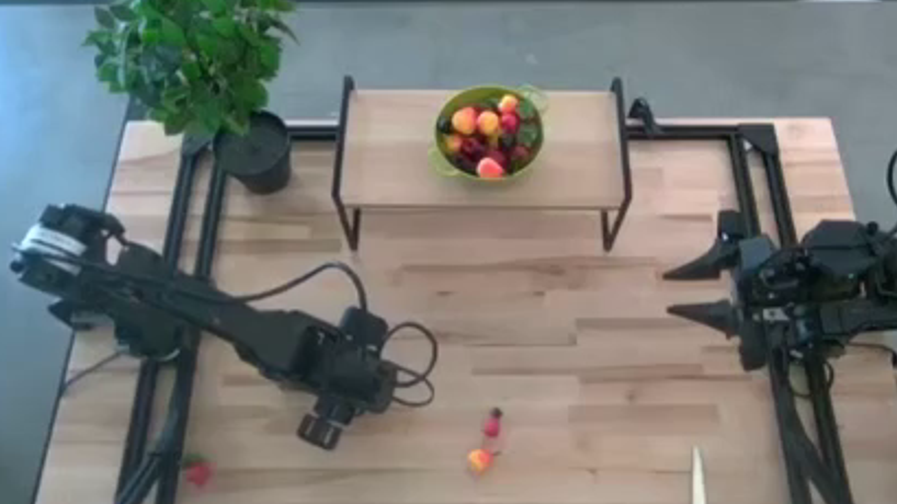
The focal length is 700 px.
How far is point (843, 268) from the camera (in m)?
0.708
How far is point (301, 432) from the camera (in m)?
0.909
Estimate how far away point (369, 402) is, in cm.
79.7
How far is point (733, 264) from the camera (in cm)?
83.7
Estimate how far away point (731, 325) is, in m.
0.786
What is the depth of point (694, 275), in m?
0.853
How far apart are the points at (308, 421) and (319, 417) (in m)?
0.016
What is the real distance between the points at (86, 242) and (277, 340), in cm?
21.3
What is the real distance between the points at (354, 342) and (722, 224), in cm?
49.6
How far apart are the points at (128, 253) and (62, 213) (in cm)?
8.7
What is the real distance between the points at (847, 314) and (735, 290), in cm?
19.0
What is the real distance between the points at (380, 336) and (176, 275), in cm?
31.4
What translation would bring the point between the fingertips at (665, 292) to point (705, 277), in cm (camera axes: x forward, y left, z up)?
1.5, -5.3, 1.8
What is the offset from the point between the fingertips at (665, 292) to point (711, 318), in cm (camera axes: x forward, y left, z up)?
-2.2, -4.8, -2.9
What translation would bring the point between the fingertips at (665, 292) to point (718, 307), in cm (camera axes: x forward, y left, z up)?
-4.6, -4.7, -1.4
